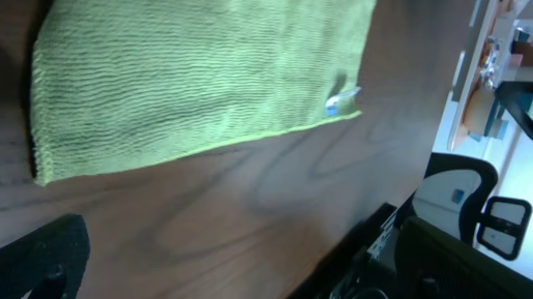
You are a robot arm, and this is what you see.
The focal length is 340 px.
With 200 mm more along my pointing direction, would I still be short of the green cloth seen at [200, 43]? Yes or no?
No
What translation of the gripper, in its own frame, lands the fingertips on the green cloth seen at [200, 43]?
Move the gripper 19 mm left, 28 mm up and 101 mm forward.
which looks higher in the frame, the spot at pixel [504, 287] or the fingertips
In the frame, the fingertips appear higher than the spot at pixel [504, 287].
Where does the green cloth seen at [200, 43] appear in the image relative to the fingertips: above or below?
The green cloth seen at [200, 43] appears above the fingertips in the image.
